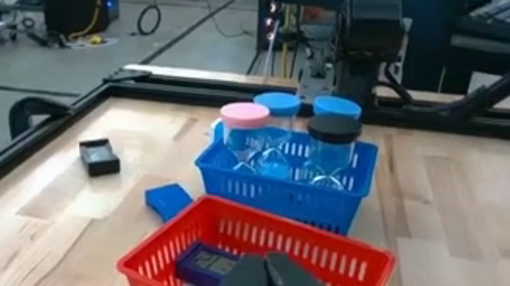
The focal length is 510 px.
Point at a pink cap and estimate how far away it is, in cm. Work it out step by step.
Position in the image: (241, 115)
Opposite edges: (221, 115), (268, 115)
Size in the image = 268 - 221 = 47 px
Actual size ≈ 4.1 cm
Depth = focal length × actual size / size in the image = 510 × 4.1 / 47 = 44.5 cm
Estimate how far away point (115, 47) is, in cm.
423.6
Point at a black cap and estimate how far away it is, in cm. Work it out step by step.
Position in the image: (335, 128)
Opposite edges: (308, 129), (361, 129)
Size in the image = 361 - 308 = 53 px
Actual size ≈ 4.4 cm
Depth = focal length × actual size / size in the image = 510 × 4.4 / 53 = 42.3 cm
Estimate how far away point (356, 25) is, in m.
0.634
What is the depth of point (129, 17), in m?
5.113
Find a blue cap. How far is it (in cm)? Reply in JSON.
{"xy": [280, 101], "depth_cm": 46.9}
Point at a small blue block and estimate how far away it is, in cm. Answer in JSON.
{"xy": [167, 198], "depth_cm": 48.0}
